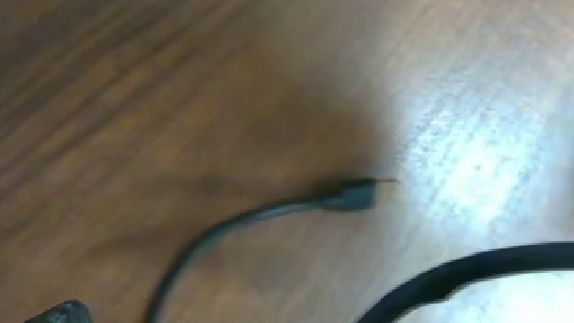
The small plug is how far from the camera?

24.7 centimetres.

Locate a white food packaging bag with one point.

Can't see any white food packaging bag.

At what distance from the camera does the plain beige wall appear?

Not found.

